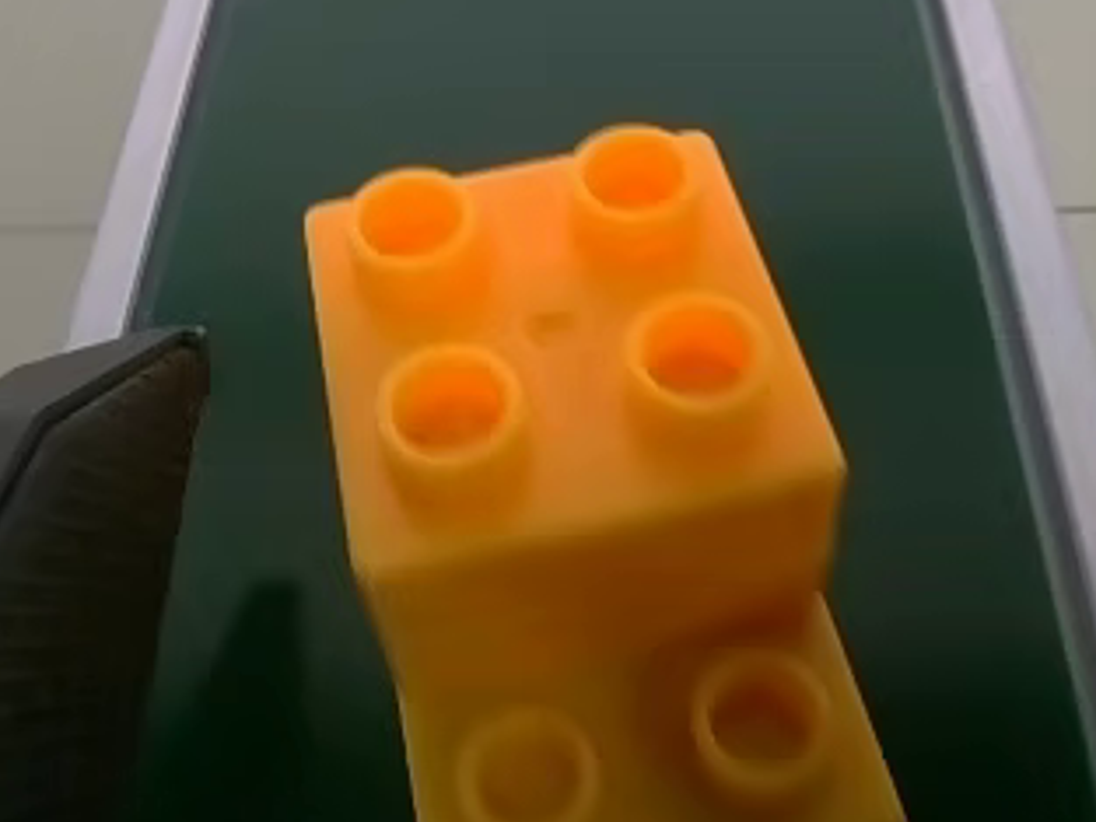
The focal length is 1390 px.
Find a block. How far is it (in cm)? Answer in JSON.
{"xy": [604, 536], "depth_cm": 7.7}
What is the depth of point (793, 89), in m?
0.14
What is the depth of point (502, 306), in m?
0.09
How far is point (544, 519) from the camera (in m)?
0.08
